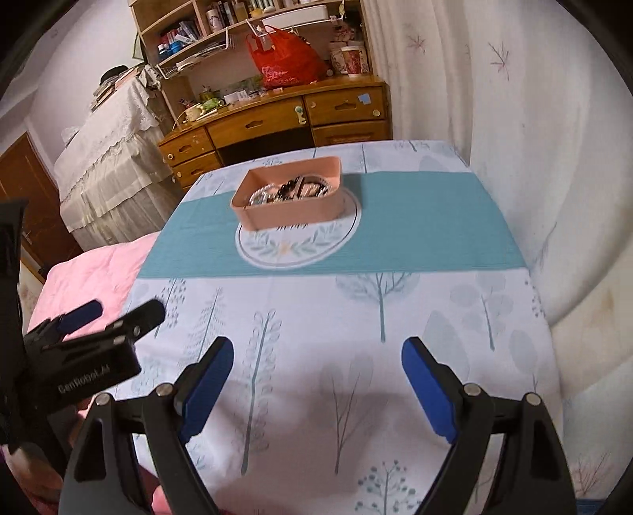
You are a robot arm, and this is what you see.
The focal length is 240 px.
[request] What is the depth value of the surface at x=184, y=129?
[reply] 93.3 centimeters.
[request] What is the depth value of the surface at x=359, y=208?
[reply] 35.9 centimeters.
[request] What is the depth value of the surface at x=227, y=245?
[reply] 37.4 centimeters.
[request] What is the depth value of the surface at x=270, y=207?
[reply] 33.8 centimeters.
